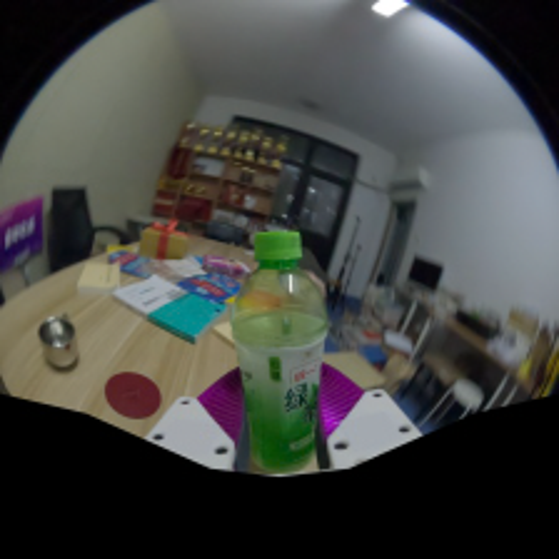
**Question:** Could you work out the distance between the dark red coaster at column 133, row 393 and the spot at pixel column 200, row 158 in feet? Digits only.
**Answer:** 10.8

**Question:** How much is the distance from the spot at pixel column 255, row 148 to the spot at pixel column 445, row 273 in feet? Digits only.
**Answer:** 10.0

**Question:** how far past the dark red coaster at column 133, row 393 is the spot at pixel column 255, row 148, depth-wise
Answer in feet. Digits only.
**Answer:** 8.5

**Question:** Which is closer: the spot at pixel column 380, row 160, the spot at pixel column 200, row 158?
**Answer:** spot at pixel column 200, row 158

**Question:** is the spot at pixel column 445, row 273 nearer to camera compared to the spot at pixel column 213, row 263
**Answer:** No

**Question:** Compute the depth of the spot at pixel column 116, row 220 in camera coordinates. Answer in feet. Digits only.
**Answer:** 6.0

